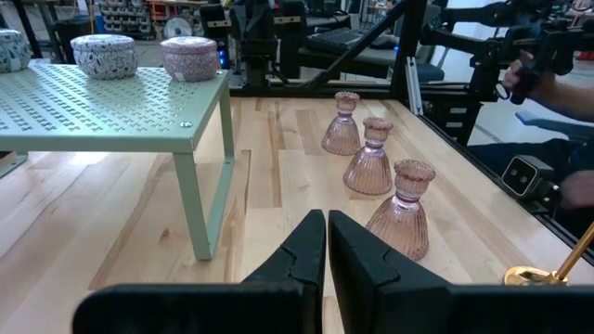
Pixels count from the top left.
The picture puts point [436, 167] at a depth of 49.0 cm.
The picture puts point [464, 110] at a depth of 82.5 cm.
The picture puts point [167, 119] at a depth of 25.3 cm.
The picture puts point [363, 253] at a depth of 7.2 cm.
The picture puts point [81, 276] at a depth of 26.9 cm.
